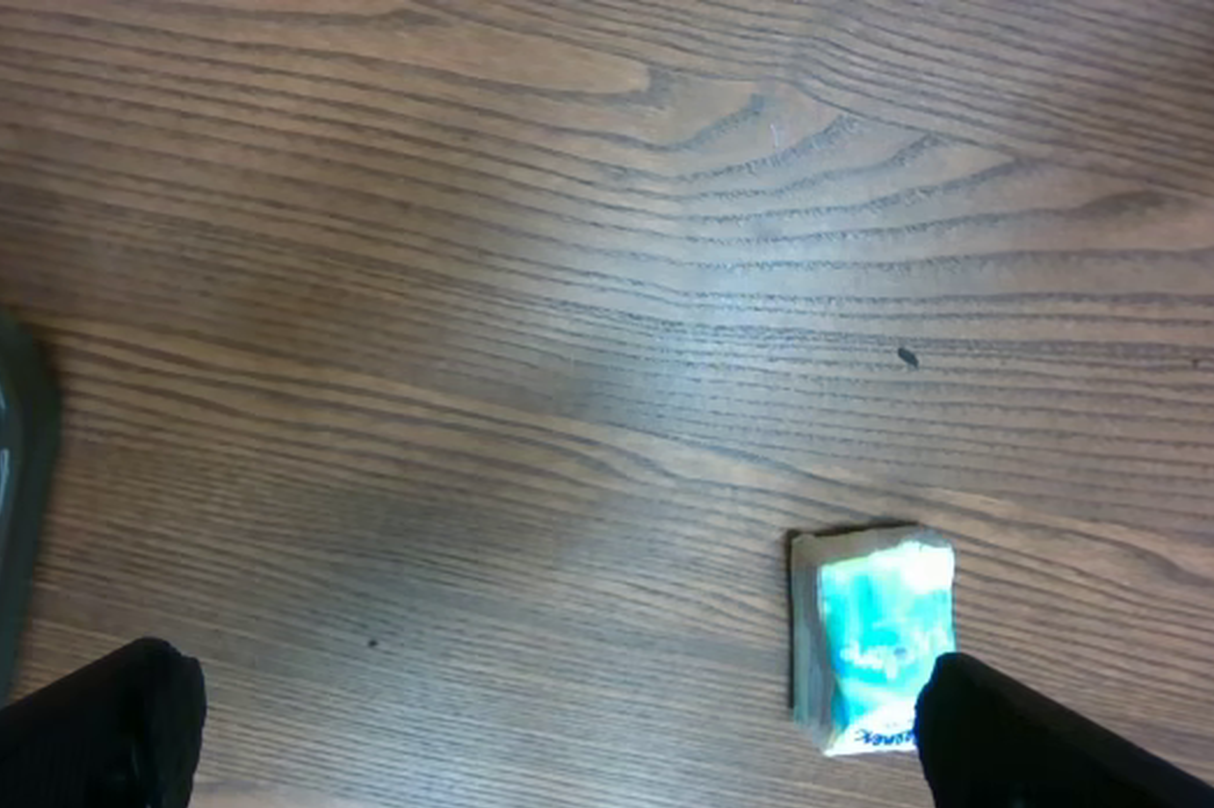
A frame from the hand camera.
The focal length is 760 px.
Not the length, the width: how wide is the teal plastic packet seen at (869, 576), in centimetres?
approximately 5.1 centimeters
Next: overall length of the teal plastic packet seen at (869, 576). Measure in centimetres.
approximately 7.5 centimeters
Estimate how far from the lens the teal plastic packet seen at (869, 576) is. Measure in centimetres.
approximately 24.9 centimeters
